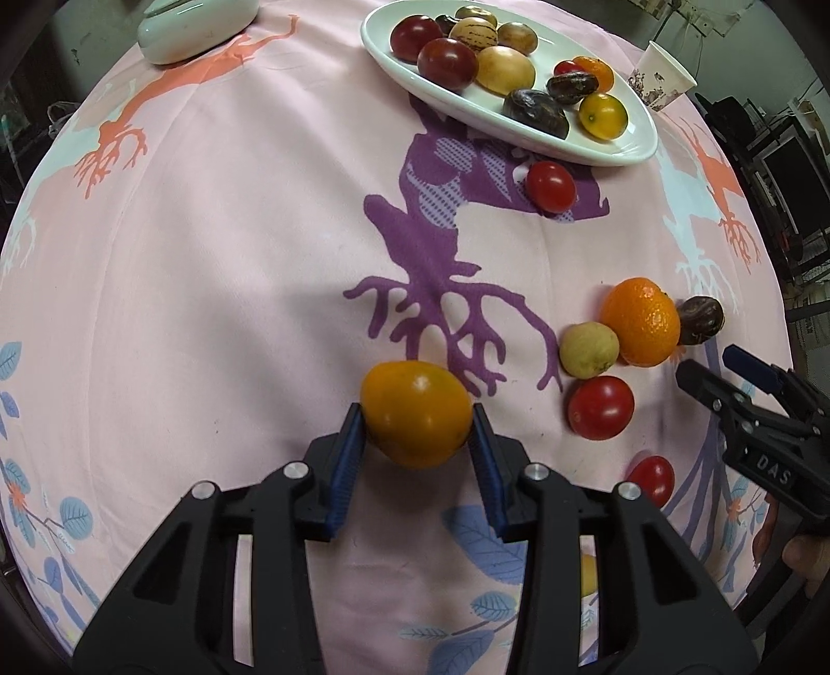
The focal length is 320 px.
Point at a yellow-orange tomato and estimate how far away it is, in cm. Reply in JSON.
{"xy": [415, 413], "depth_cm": 9.6}
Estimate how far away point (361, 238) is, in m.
0.14
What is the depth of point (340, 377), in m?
0.13
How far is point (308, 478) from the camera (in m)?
0.07
